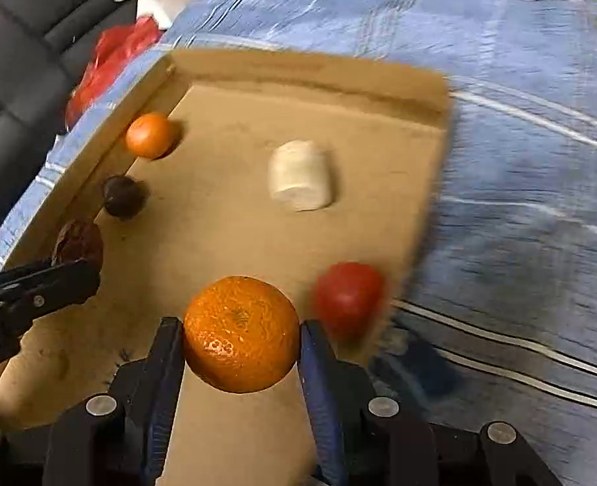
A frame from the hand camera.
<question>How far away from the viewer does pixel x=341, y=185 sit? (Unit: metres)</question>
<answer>The image puts pixel x=341, y=185 at a depth of 0.214 m.</answer>
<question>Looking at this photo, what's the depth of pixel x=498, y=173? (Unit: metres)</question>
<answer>Judging by eye, pixel x=498, y=173 is 0.196 m from the camera.</answer>
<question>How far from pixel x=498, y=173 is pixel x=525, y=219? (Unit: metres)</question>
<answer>Straight-line distance, pixel x=525, y=219 to pixel x=498, y=173: 0.038 m.</answer>
